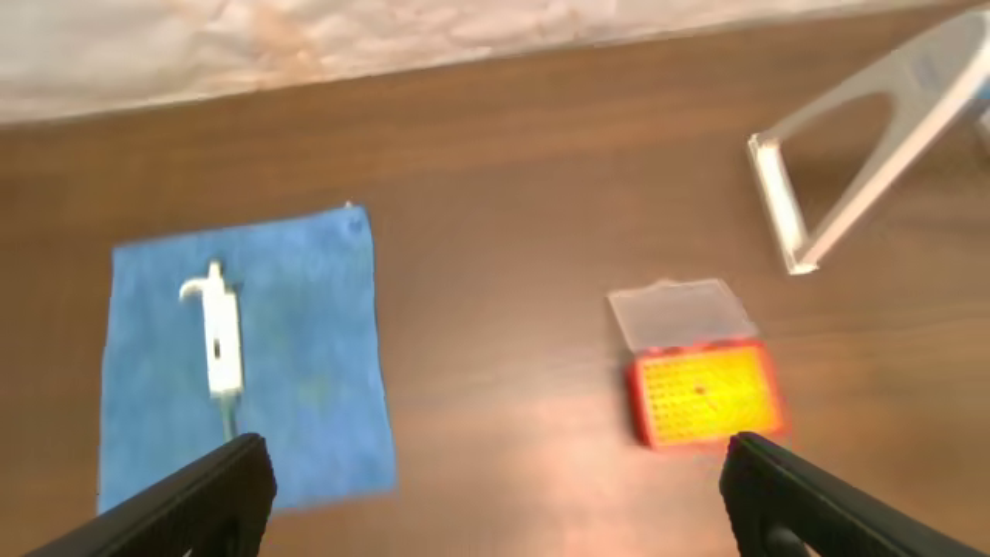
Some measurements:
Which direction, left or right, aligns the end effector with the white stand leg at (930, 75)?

right

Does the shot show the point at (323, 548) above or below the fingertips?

below

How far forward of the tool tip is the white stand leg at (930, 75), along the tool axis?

32.7 cm

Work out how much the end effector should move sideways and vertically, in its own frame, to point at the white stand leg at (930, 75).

right: 29.3 cm / up: 4.6 cm

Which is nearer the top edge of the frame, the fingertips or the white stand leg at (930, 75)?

the white stand leg at (930, 75)

